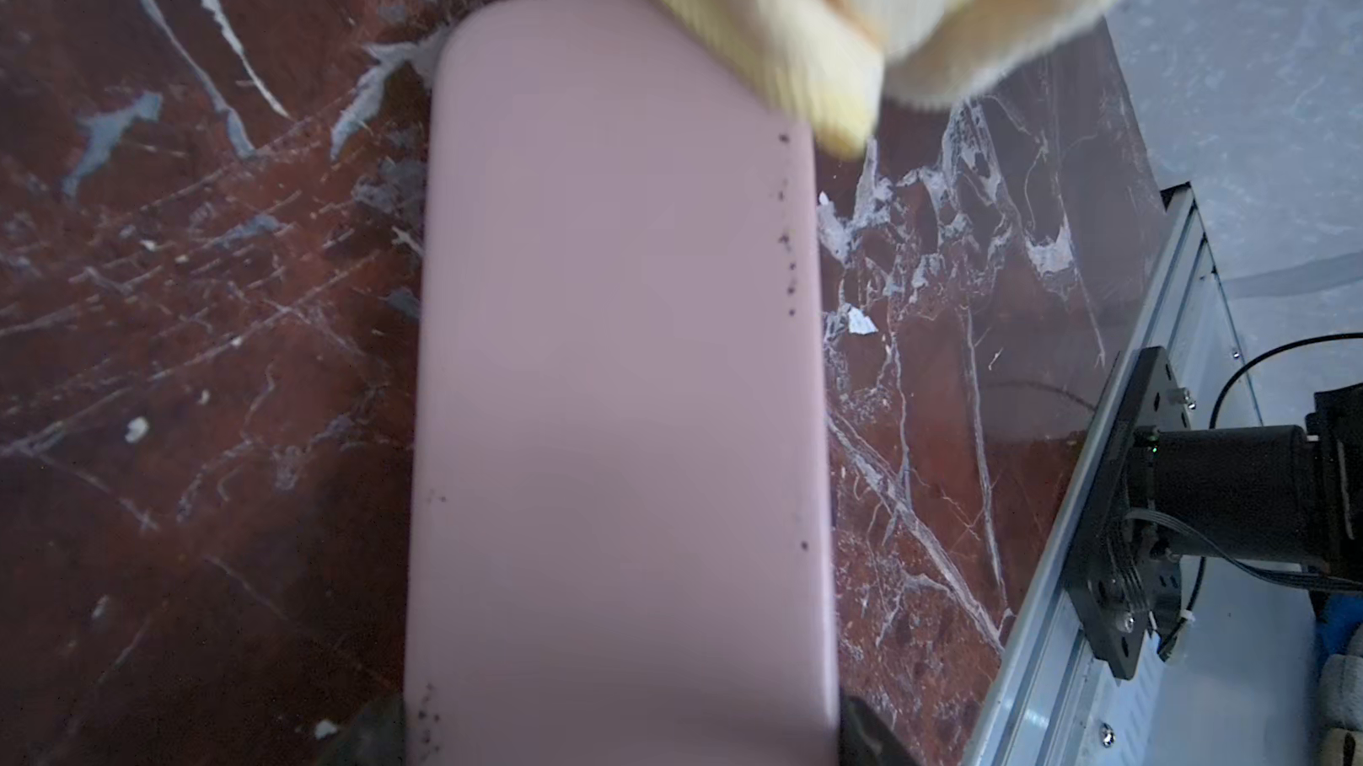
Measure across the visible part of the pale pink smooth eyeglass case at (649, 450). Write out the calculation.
Actual size ≈ 6.7 cm
Endpoints: (415, 450), (825, 450)
Size in the image = 825 − 415 = 410 px
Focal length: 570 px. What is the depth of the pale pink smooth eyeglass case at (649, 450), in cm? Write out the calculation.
Depth = focal length × actual size ÷ size in the image = 570 × 6.7 ÷ 410 = 9.3 cm
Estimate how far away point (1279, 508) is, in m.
0.266
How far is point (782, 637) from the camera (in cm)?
8.5
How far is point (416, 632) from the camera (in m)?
0.091
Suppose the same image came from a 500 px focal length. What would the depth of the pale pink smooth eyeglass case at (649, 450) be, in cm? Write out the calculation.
Depth = focal length × actual size ÷ size in the image = 500 × 6.7 ÷ 410 = 8.2 cm
